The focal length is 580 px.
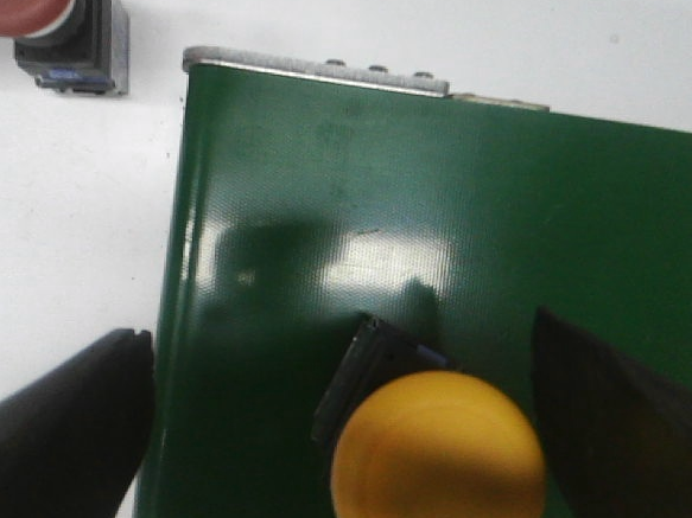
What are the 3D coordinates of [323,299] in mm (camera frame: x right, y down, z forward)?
(-7, 12, 176)

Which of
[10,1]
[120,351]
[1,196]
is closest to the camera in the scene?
[120,351]

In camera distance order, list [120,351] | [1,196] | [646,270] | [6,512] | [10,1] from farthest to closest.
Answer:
[1,196]
[646,270]
[10,1]
[120,351]
[6,512]

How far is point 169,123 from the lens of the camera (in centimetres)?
23.8

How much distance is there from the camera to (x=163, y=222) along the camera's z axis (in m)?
0.239

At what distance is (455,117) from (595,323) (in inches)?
3.03

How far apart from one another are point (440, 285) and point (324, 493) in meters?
0.071

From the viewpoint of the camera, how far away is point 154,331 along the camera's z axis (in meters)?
0.239

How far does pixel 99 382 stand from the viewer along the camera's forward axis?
9.0 centimetres

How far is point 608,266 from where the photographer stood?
183 millimetres

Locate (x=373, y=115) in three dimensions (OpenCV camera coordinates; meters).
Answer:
(0.008, -0.044, 0.175)

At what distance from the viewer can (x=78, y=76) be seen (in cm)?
21.0

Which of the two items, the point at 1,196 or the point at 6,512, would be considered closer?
the point at 6,512

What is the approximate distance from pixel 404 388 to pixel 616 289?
103 mm

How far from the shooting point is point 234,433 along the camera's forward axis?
0.174 m

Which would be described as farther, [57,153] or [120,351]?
[57,153]

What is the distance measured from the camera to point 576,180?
7.14 inches

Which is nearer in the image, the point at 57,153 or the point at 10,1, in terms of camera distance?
the point at 10,1

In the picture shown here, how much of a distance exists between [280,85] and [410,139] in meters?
0.042

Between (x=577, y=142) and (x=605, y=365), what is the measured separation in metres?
0.109

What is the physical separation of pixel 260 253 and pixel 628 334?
116 mm

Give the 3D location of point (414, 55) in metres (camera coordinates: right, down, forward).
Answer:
(0.029, -0.087, 0.245)

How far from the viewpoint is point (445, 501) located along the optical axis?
103 mm
